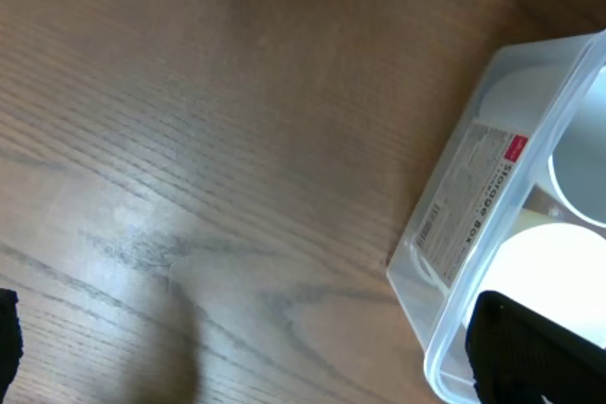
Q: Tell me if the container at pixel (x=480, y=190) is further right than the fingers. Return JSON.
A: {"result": true}
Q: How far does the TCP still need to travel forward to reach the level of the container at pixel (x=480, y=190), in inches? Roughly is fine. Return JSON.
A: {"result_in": 5}
